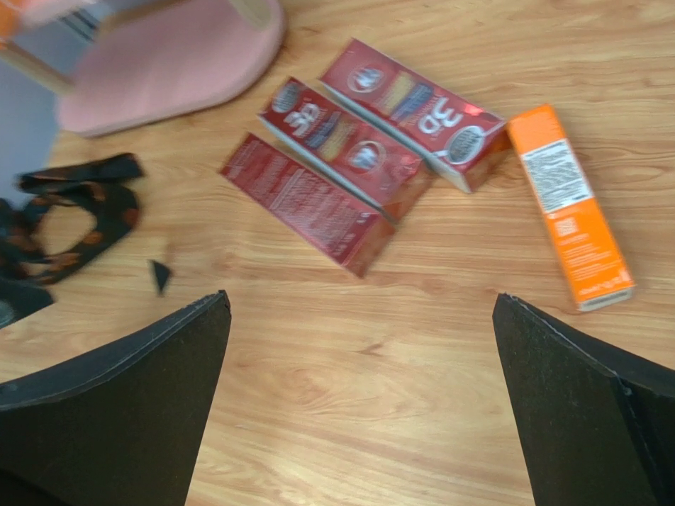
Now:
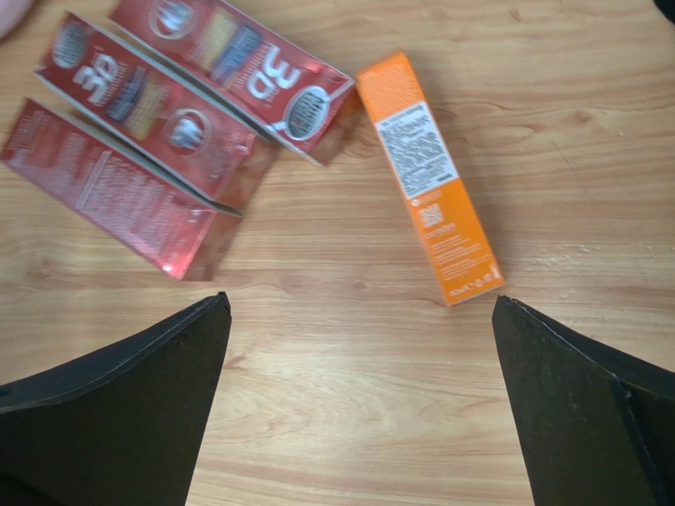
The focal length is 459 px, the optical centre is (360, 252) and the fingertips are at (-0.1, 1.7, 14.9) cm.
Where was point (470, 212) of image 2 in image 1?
[603, 226]
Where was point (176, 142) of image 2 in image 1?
[355, 164]
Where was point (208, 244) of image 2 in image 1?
[369, 243]
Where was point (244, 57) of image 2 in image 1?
[418, 105]
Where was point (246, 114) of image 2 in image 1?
[414, 145]
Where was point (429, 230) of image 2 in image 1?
[563, 239]
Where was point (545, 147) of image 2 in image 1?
out of view
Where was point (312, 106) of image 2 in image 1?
[469, 140]
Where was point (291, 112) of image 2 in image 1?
[451, 144]
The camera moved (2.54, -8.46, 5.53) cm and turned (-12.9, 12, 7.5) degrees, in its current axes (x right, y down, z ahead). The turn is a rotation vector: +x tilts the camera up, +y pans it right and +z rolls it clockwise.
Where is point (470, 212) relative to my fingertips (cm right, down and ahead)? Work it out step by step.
Match in image 1: (603, 226)
Lens distortion: small
Without the rotation = (603, 226) rotated by (12.9, -12, -7.5) degrees = (487, 101)
Disparity in y = 101 - 212 = -111 px
Pixels from centre = 101 - 252 = -151 px
Depth = (focal length * move down - pixels from centre * move ahead) / disparity = (459 * (-8.46) - (-151) * 5.53) / (-111) = (-3883.14 - (-835.03)) / (-111) = -3048.11 / (-111) = 27.5 cm
Right of the camera = (x - centre x) * depth / focal length = (470 - 360) * 27.5 / 459 = 6.6 cm
Down from the camera = (y - centre y) * depth / focal length = (212 - 252) * 27.5 / 459 = -2.4 cm
Offset = (right, down, depth) - fingertips = (6.6, -2.4, 27.5) - (-0.1, 1.7, 14.9) = (6.7, -4.1, 12.6) cm
Between the fingers? no
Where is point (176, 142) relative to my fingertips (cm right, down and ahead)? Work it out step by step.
Match in image 1: (355, 164)
Lens distortion: small
Without the rotation = (355, 164) rotated by (12.9, -12, -7.5) degrees = (233, 54)
Disparity in y = 54 - 142 = -88 px
Pixels from centre = 54 - 252 = -198 px
Depth = (focal length * move down - pixels from centre * move ahead) / disparity = (459 * (-8.46) - (-198) * 5.53) / (-88) = (-3883.14 - (-1094.94)) / (-88) = -2788.2 / (-88) = 31.7 cm
Right of the camera = (x - centre x) * depth / focal length = (176 - 360) * 31.7 / 459 = -12.7 cm
Down from the camera = (y - centre y) * depth / focal length = (142 - 252) * 31.7 / 459 = -7.6 cm
Offset = (right, down, depth) - fingertips = (-12.7, -7.6, 31.7) - (-0.1, 1.7, 14.9) = (-12.6, -9.3, 16.8) cm
Between the fingers? no
